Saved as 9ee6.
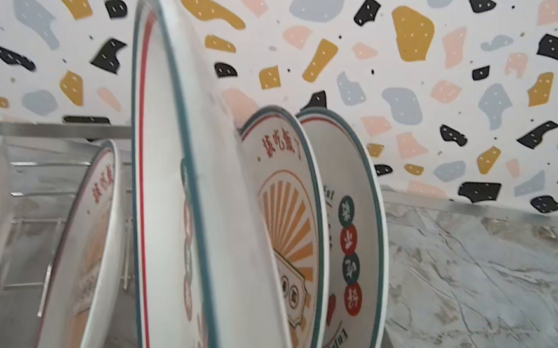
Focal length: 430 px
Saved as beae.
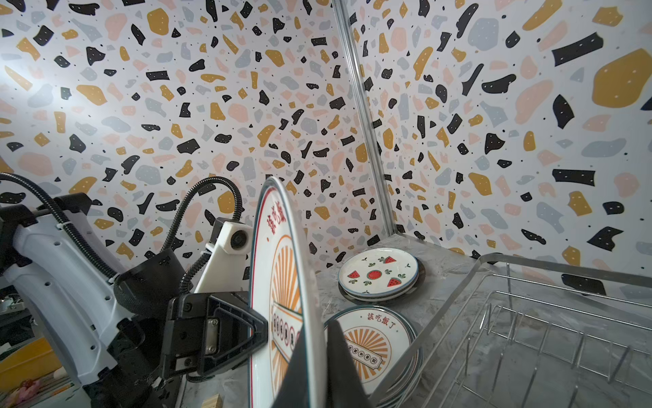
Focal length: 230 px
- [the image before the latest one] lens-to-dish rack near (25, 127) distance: 50 centimetres
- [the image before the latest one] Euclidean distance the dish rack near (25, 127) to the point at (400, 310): 46 centimetres
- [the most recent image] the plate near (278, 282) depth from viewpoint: 16 centimetres
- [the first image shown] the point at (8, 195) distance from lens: 25 centimetres
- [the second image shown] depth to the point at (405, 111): 67 centimetres
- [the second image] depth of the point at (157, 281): 27 centimetres
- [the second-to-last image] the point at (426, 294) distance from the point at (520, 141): 22 centimetres
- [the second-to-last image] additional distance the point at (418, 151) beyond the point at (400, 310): 11 centimetres
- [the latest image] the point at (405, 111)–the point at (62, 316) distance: 80 centimetres
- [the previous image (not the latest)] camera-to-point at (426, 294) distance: 44 centimetres
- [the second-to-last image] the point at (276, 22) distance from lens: 43 centimetres
